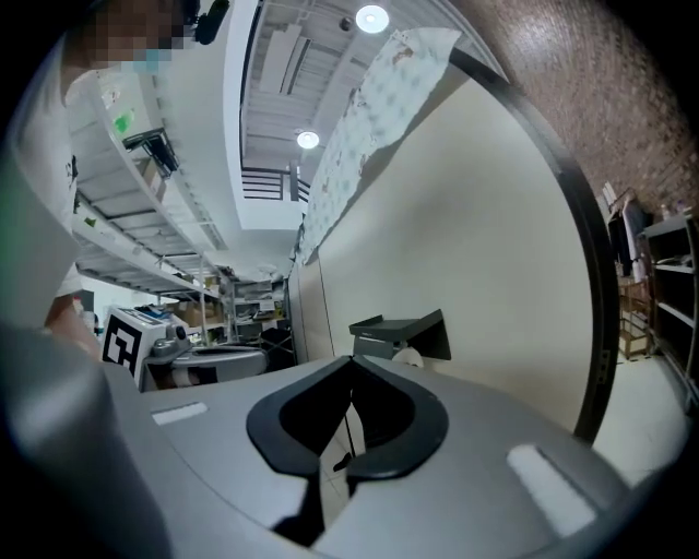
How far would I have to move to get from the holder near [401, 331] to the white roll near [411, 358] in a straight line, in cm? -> approximately 8 centimetres
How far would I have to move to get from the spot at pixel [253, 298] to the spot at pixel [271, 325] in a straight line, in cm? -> approximately 70 centimetres
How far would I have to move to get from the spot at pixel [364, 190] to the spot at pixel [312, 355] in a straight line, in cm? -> approximately 135 centimetres
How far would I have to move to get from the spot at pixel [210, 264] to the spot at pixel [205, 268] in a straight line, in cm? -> approximately 10 centimetres
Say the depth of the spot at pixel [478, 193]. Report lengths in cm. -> approximately 19 centimetres
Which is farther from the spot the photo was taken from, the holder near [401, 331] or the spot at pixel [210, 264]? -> the spot at pixel [210, 264]
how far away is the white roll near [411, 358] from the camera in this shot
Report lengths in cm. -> approximately 26 centimetres
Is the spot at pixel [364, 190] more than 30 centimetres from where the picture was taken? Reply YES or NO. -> YES
